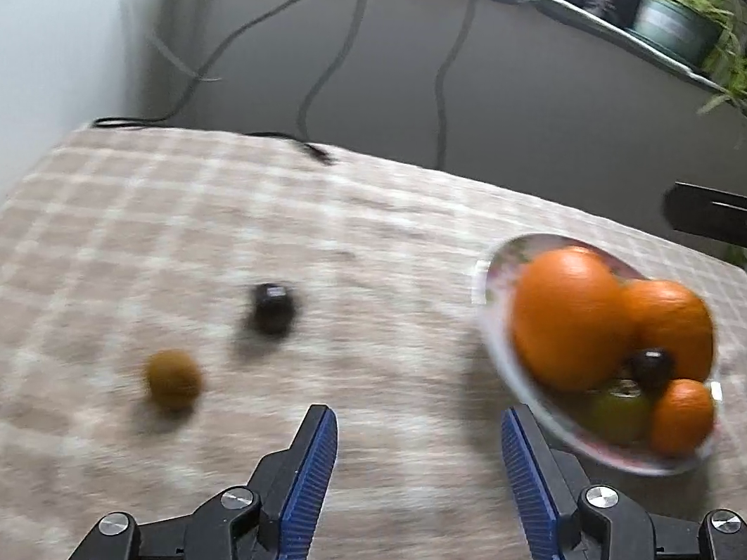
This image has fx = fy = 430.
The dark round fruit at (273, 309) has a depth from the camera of 20 centimetres.
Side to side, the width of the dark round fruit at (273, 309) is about 2 centimetres.
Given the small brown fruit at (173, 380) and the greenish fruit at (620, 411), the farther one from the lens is the greenish fruit.
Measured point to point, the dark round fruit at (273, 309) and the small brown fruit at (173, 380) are 6 centimetres apart.
